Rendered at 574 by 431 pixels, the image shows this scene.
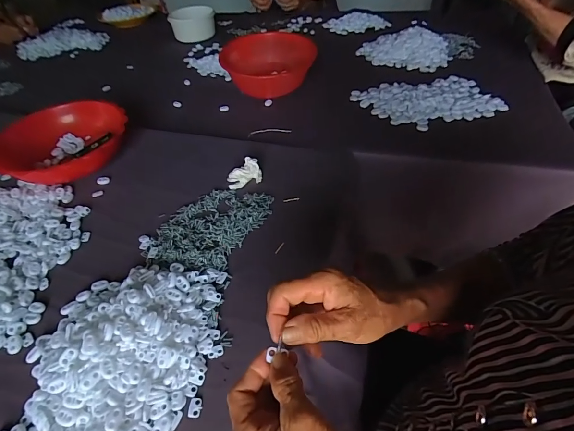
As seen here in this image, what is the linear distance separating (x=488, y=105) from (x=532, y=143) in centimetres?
30.0

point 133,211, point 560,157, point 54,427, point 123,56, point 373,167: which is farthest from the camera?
point 123,56

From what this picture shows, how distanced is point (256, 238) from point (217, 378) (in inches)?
8.37

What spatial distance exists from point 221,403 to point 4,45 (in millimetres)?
1575

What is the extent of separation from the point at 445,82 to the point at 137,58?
90.6 centimetres

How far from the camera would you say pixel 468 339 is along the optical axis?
0.415 metres

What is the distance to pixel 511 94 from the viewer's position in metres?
0.920

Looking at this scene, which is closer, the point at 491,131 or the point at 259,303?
the point at 259,303

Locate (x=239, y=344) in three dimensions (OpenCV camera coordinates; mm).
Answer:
(-57, 154, 398)

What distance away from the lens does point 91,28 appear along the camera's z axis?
1348 millimetres

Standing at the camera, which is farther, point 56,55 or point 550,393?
point 56,55

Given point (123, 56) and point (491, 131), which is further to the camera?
point (123, 56)

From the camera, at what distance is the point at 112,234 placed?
53.4 centimetres

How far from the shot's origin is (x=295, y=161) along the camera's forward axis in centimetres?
67.5

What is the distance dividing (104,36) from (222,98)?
2.337 feet

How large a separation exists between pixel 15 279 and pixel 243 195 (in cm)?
35.1

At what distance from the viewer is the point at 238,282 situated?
458 mm

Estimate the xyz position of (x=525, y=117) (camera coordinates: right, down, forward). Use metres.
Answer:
(0.634, -0.261, 0.924)

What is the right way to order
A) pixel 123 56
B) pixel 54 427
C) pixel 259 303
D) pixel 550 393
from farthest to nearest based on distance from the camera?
pixel 123 56
pixel 259 303
pixel 54 427
pixel 550 393

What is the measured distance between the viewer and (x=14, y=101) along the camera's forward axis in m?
0.909

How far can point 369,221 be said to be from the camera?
74.4 centimetres

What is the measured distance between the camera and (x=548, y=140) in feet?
3.032

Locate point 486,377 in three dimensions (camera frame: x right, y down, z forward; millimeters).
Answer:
(129, 105, 222)
